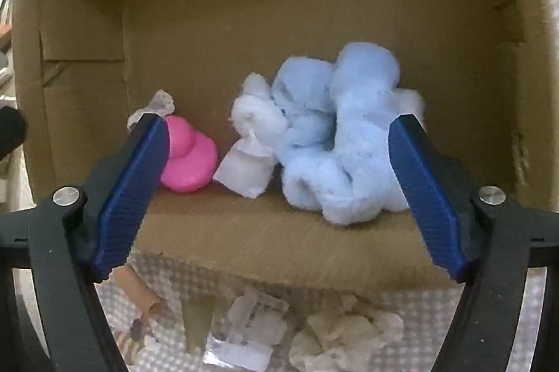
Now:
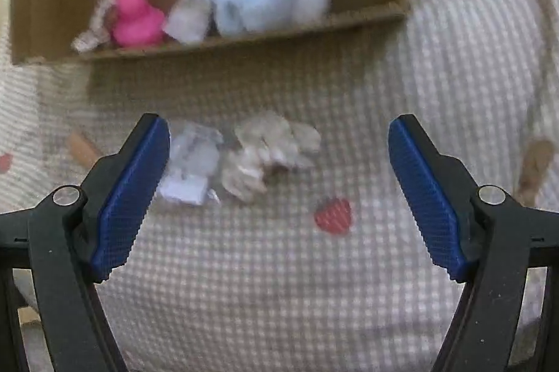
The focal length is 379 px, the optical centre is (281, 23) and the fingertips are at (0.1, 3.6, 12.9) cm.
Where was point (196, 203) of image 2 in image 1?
[259, 371]
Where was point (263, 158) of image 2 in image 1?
[339, 365]
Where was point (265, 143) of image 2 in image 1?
[342, 346]
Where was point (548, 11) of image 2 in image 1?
out of view
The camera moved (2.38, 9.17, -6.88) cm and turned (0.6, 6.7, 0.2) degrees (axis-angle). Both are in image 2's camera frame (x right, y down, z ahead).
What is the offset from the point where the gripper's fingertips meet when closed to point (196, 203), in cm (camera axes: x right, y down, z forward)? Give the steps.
Match in image 1: (259, 371)
Lens distortion: too large to triangulate
Depth by eye ≈ 21.6 cm
Right of the camera ≈ -5.3 cm
Down from the camera ≈ 11.4 cm
Offset = (right, down, depth) - fingertips = (-5.3, 11.4, 21.6) - (0.1, 3.6, 12.9) = (-5.4, 7.8, 8.7) cm
Is that point where the fingertips would close? no
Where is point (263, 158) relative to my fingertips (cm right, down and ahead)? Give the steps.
Match in image 1: (339, 365)
Lens distortion: too large to triangulate
Depth by eye ≈ 19.3 cm
Right of the camera ≈ -1.0 cm
Down from the camera ≈ 7.2 cm
Offset = (right, down, depth) - fingertips = (-1.0, 7.2, 19.3) - (0.1, 3.6, 12.9) = (-1.1, 3.6, 6.4) cm
Is that point where the fingertips would close? no
